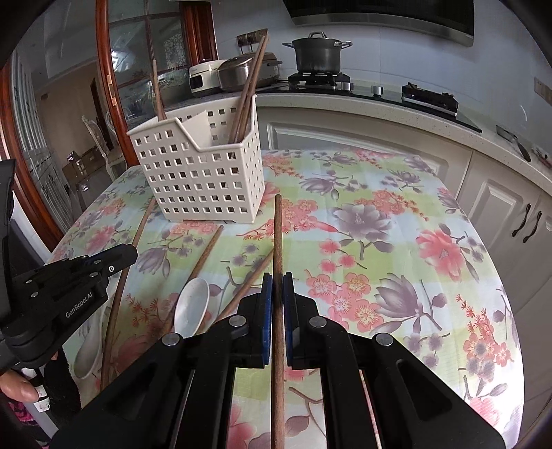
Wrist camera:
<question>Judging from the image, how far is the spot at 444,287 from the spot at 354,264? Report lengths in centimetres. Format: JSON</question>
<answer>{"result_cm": 11.0}</answer>
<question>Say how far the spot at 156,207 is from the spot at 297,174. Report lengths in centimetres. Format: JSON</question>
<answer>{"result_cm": 25.5}</answer>
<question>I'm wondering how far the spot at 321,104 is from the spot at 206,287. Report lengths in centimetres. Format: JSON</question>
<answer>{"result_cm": 57.4}</answer>
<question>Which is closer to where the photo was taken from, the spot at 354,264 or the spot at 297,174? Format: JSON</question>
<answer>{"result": "spot at 354,264"}</answer>
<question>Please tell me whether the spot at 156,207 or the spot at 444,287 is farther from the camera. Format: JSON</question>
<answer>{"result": "spot at 156,207"}</answer>
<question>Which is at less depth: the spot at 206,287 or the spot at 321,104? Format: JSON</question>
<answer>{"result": "spot at 206,287"}</answer>
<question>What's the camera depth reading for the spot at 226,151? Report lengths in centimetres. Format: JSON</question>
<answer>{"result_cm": 20.3}</answer>
